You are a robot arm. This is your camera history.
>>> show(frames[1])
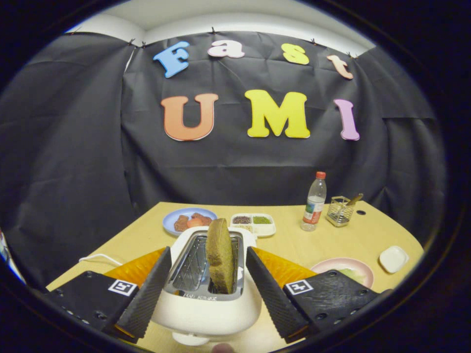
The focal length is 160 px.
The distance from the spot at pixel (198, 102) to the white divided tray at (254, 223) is 73.8 cm.
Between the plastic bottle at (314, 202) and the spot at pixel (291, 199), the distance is 40.1 cm.
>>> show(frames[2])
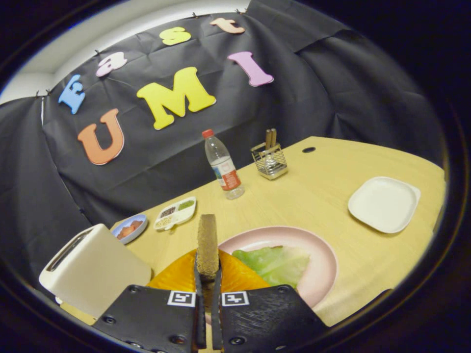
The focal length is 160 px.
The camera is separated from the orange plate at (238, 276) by 8.6 cm.
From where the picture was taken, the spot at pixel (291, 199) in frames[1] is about 86.3 cm away.
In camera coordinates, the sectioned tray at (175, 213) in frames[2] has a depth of 47.5 cm.
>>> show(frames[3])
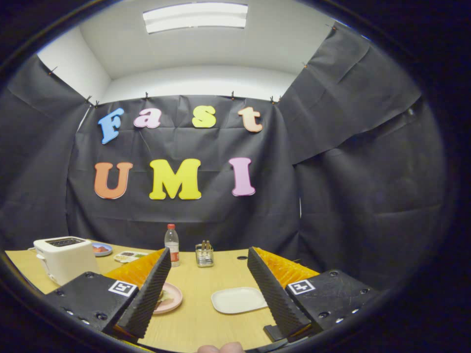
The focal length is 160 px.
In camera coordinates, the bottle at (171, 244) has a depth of 56.0 cm.
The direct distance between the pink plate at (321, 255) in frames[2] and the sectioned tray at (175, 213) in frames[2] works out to 44.2 cm.
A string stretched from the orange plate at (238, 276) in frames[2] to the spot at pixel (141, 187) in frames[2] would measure 81.1 cm.
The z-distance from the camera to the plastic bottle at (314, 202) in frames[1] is 47.0 cm.
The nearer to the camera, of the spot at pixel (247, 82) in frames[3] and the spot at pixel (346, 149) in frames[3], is the spot at pixel (346, 149) in frames[3].
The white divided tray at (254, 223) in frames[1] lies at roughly 54.8 cm from the camera.
